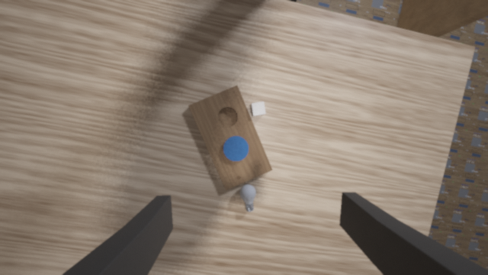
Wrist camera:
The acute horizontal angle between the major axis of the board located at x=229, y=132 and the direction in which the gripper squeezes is 67 degrees.
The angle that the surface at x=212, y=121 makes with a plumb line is 90 degrees.
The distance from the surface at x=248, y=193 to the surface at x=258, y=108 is 17 cm.
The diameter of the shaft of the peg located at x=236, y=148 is 5 cm.
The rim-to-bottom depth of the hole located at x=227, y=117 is 1 cm.
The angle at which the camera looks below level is 85 degrees.
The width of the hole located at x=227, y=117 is 4 cm.
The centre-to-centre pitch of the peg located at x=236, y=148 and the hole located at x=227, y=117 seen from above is 7 cm.
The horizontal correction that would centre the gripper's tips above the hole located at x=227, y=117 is 7 cm.
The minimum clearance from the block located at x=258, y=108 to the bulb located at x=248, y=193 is 14 cm.
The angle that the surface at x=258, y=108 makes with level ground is 0 degrees.
